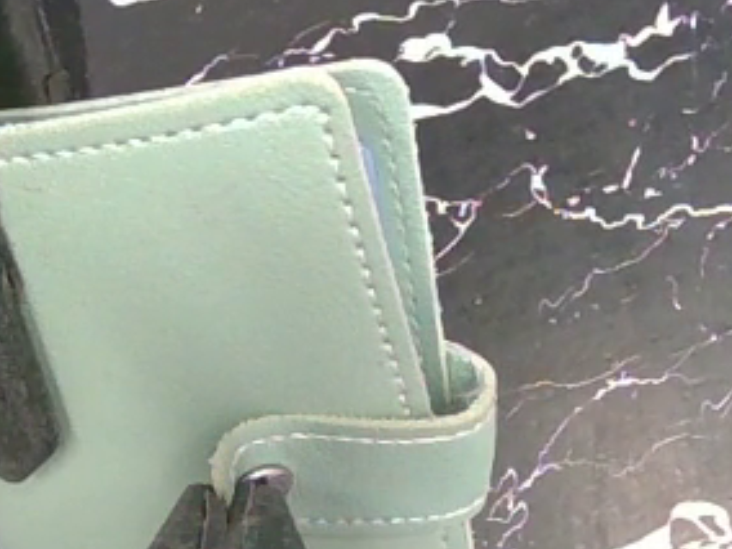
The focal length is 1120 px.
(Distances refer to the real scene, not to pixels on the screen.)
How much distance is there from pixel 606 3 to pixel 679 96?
4.9 cm

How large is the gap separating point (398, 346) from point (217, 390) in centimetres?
2.4

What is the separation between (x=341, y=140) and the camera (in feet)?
0.41

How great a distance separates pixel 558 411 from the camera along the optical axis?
429mm

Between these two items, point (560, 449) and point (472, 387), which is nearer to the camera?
point (472, 387)

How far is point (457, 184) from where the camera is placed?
1.498ft

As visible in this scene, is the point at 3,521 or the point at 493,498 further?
the point at 493,498

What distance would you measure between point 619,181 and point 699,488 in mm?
122

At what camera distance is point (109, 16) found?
1.622 feet

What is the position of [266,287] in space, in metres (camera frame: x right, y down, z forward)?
(-0.012, 0.002, 0.134)

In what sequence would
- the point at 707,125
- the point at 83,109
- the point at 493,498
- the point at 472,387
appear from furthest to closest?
1. the point at 707,125
2. the point at 493,498
3. the point at 472,387
4. the point at 83,109

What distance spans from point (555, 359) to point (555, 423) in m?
0.03

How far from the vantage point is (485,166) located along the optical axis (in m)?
0.46

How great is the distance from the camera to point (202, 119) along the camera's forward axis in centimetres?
12.3

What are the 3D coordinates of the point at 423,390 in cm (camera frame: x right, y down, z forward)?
(0.7, 1.5, 14.3)

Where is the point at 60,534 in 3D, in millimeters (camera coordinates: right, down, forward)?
(-45, 38, 159)

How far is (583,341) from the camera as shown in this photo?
0.43 m

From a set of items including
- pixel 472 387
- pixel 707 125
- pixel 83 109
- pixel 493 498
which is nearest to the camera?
pixel 83 109

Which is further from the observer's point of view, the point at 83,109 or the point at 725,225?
the point at 725,225

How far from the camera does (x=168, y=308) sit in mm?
135

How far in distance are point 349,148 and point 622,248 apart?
0.33 metres

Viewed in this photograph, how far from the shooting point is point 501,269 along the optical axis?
0.45 metres

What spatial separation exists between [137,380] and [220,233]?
0.03 metres
